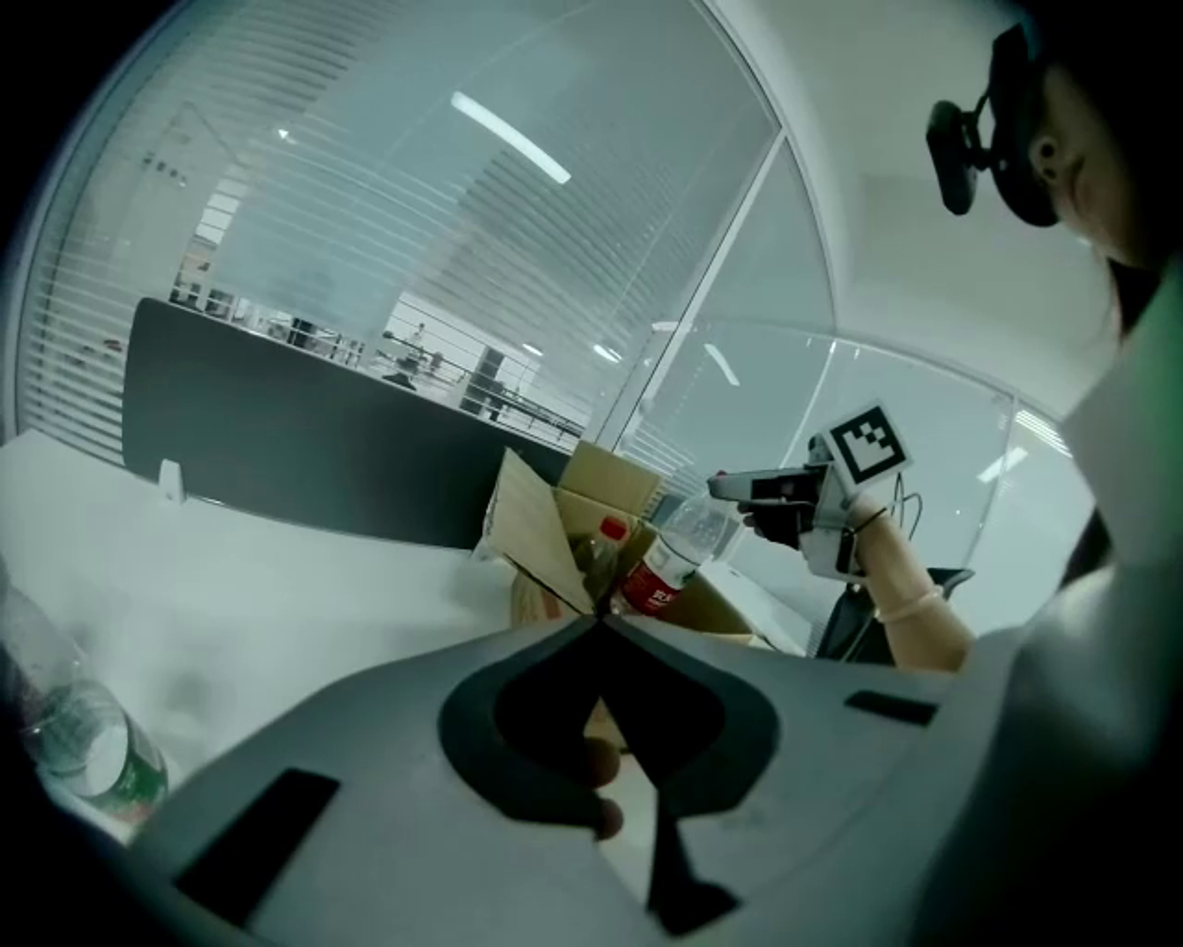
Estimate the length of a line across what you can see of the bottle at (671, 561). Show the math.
Real size ≈ 5.6 cm
Opposite edges: (651, 546), (691, 576)
Size in pixels = √((691 − 651)² + (576 − 546)²) = 50 px
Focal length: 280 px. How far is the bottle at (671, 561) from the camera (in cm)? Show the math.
Depth = focal length × real size ÷ size in pixels = 280 × 5.6 ÷ 50 = 31.4 cm
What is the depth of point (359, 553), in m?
0.339
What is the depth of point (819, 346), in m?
1.237
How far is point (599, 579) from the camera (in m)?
0.356
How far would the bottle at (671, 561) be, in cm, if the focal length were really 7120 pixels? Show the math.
Depth = focal length × real size ÷ size in pixels = 7120 × 5.6 ÷ 50 = 797.4 cm
